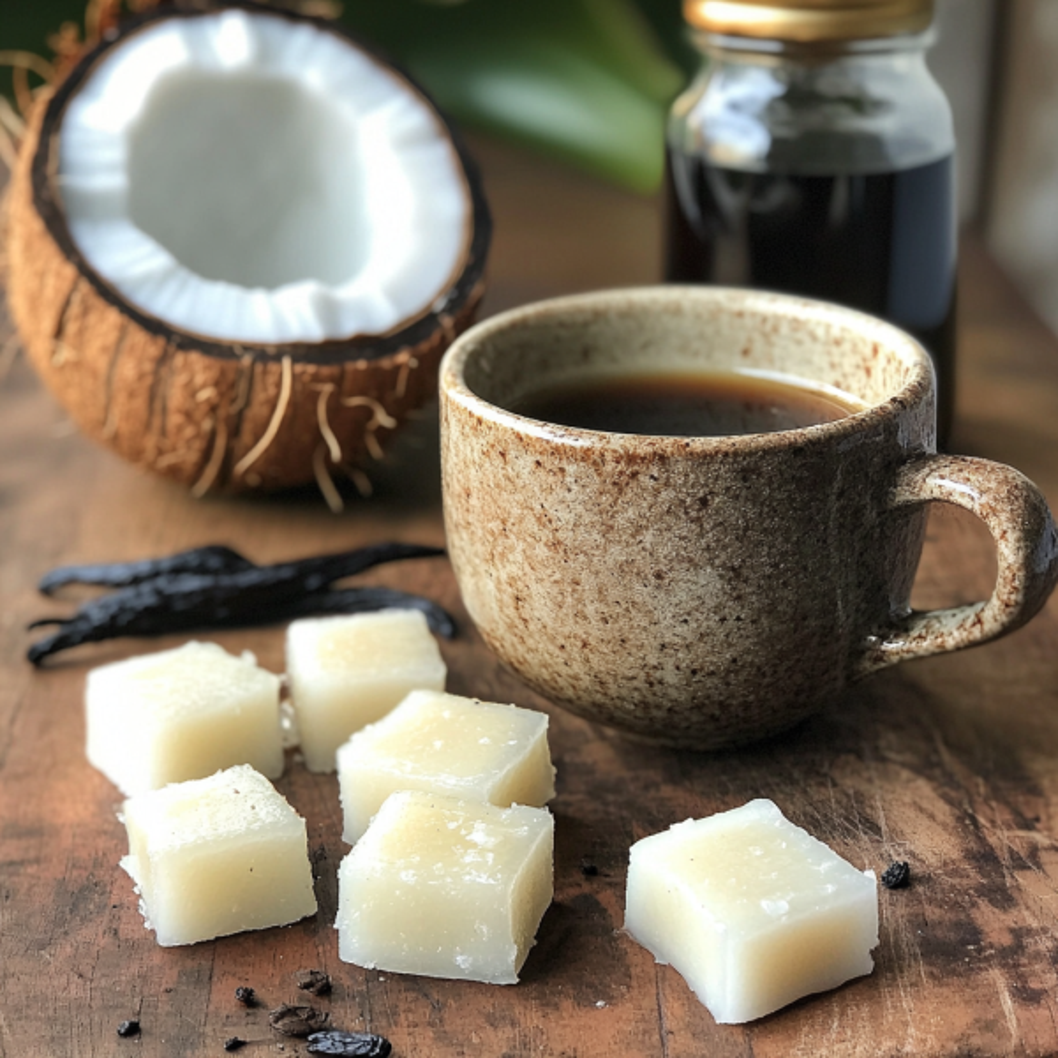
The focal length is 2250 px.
which one is more distant the mug rim or the cube with rounded edge at <752, 910>
the mug rim
Give me the range from the camera to the jar glass body. I need it in millimetres.
about 476 millimeters
If I'm looking through this camera, how far away is the point at <346, 559> (millimetres)?
about 473 millimeters
How much more depth does the point at <457, 85> have than the point at <429, 505> (millimetres)?
about 148 millimeters
Between the cube with rounded edge at <752, 910> and the white coconut flesh at <260, 180>, how far is it (millimetres)?
about 259 millimeters
Let me know the depth of the white coconut flesh. I need it in millimetres.
about 541 millimeters
What's the range from the camera to the point at <921, 254> (millimetres)?
about 487 millimeters
